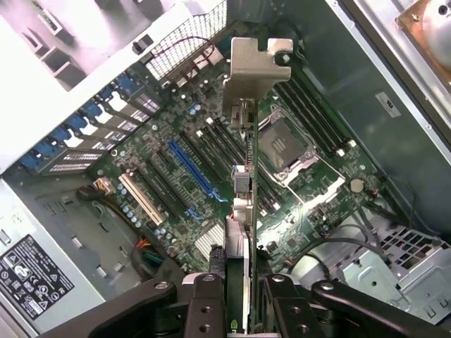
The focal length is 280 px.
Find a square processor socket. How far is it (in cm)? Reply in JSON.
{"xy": [277, 144], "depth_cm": 39.1}
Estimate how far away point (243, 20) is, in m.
0.336
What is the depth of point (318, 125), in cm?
38.9
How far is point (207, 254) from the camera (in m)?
0.388
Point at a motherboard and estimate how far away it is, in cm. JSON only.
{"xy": [168, 175], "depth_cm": 39.3}
